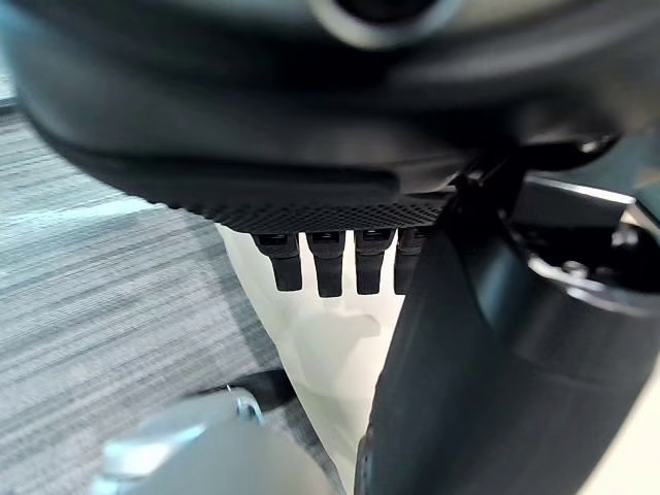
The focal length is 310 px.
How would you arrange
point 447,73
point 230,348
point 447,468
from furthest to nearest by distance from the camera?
point 230,348 > point 447,468 > point 447,73

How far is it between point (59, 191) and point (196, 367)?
467 millimetres

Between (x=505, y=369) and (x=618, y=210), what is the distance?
1.38 inches

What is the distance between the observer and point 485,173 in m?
0.066

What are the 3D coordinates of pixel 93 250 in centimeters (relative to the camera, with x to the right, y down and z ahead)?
(-48.2, -1.8, 59.9)

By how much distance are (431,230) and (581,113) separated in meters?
0.035

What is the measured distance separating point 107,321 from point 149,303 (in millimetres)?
69

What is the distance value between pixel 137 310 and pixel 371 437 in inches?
24.28

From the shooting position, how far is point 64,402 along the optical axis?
1.645 feet

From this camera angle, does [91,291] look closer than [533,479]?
No

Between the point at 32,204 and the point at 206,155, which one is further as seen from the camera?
the point at 32,204

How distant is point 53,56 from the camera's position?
0.151 ft

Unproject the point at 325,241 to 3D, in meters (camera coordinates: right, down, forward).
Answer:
(-0.008, -0.007, 0.128)

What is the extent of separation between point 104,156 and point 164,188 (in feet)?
0.037

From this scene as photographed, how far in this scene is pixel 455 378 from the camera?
2.66 inches

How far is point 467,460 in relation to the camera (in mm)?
70

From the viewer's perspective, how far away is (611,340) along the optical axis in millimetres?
52

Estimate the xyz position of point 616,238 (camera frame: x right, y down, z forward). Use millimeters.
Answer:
(52, -4, 60)

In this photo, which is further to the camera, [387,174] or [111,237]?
[111,237]

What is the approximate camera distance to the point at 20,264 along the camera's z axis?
0.570 meters

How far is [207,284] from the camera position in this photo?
613 mm

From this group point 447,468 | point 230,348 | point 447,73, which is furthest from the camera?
point 230,348

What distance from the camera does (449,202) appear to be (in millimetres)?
74
